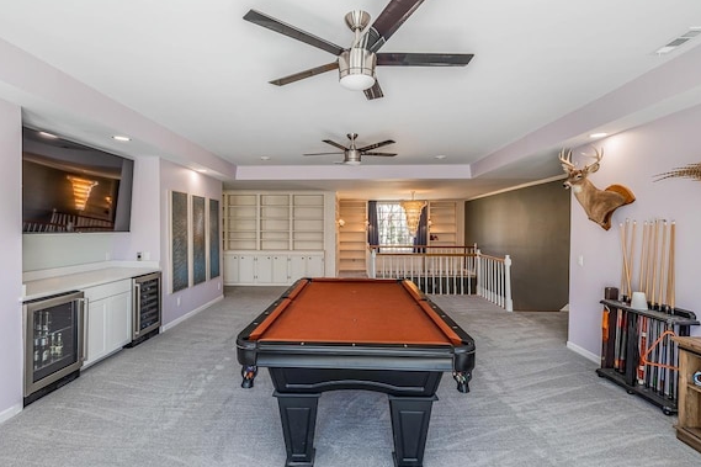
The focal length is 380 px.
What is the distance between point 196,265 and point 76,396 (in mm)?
3180

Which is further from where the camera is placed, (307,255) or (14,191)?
(307,255)

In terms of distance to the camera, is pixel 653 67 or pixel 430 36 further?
pixel 653 67

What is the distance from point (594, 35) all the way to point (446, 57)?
3.53ft

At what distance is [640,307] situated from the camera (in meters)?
3.30

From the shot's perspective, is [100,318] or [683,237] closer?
[683,237]

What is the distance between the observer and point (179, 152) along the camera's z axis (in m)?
4.82

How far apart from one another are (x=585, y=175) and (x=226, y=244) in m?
7.84

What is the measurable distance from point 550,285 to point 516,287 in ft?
4.63

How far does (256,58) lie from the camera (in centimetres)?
263

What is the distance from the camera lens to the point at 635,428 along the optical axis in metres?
2.74

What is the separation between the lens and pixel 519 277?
8786 mm

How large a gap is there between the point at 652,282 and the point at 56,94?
16.8 feet

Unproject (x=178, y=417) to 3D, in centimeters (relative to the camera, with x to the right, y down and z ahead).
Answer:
(-130, 138, 279)

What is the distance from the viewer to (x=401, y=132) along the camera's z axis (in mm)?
4701

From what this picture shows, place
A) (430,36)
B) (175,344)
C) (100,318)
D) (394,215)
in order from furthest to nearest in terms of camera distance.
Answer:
(394,215) → (175,344) → (100,318) → (430,36)

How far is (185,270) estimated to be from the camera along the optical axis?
5.74 metres

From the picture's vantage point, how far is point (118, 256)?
507 centimetres

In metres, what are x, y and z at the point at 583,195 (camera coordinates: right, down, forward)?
(2.38, -0.39, 3.94)

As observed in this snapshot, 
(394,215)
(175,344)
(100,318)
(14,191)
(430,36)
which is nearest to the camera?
(430,36)

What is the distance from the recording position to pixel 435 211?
1314cm

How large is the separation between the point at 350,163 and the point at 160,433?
11.5 ft

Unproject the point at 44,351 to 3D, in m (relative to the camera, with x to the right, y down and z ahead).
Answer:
(-2.60, 1.00, 3.11)
